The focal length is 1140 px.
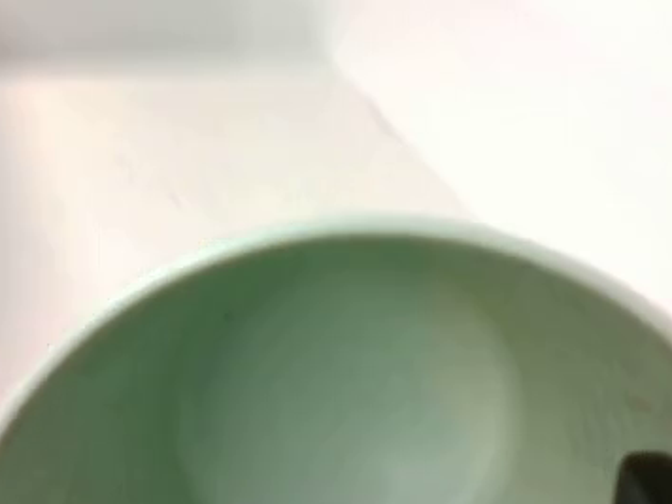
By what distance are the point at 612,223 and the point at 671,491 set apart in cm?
48.7

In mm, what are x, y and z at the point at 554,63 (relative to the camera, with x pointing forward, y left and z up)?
(595, -111, 97)

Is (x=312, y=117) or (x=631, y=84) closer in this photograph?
(x=631, y=84)

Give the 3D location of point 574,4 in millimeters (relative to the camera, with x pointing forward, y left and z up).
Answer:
(571, -117, 122)

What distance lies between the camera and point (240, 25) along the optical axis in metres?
0.97

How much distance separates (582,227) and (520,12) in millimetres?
118

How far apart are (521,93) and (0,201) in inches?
12.59

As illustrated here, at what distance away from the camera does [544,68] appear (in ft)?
1.98

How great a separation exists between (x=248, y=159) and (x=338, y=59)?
0.10 meters

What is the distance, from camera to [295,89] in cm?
87.1

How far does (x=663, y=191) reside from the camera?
542 millimetres

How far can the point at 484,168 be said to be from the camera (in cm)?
67.0

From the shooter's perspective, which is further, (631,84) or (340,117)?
(340,117)

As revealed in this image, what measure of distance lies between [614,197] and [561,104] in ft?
0.19

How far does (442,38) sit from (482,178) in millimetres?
87

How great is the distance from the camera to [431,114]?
710 millimetres

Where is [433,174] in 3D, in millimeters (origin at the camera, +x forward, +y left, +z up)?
(752, -63, 51)

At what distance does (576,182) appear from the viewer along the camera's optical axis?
59.8 cm

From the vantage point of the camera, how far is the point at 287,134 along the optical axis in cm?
80.4

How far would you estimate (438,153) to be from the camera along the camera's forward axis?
2.335 feet
